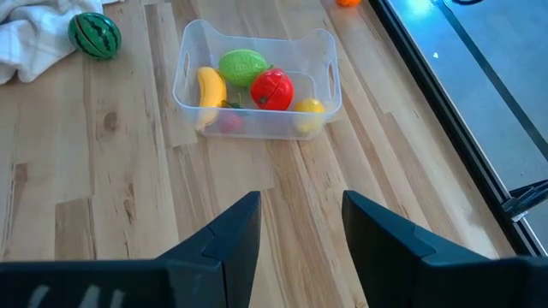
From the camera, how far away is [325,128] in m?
0.409

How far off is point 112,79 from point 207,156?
194 mm

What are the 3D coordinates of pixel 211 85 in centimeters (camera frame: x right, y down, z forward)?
(-9.0, -9.6, 37.7)

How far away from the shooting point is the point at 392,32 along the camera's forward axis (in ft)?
1.671

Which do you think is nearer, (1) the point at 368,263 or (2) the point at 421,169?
(1) the point at 368,263

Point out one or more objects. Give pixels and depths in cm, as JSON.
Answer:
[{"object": "yellow banana", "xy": [211, 92], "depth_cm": 37.5}]

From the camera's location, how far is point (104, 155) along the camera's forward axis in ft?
1.172

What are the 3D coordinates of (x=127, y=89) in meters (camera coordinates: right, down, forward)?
(-0.221, -0.097, 0.403)

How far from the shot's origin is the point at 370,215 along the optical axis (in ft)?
0.264

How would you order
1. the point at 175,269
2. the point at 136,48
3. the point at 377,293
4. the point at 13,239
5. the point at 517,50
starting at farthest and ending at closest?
1. the point at 517,50
2. the point at 136,48
3. the point at 13,239
4. the point at 377,293
5. the point at 175,269

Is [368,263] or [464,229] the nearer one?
[368,263]

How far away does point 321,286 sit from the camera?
319 mm

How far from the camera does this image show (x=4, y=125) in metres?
0.360

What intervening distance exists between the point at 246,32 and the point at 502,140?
5.259 ft

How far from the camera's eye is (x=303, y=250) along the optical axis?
0.334 meters

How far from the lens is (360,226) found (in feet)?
0.280

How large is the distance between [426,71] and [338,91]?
0.728 ft

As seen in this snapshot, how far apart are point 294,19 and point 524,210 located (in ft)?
1.503
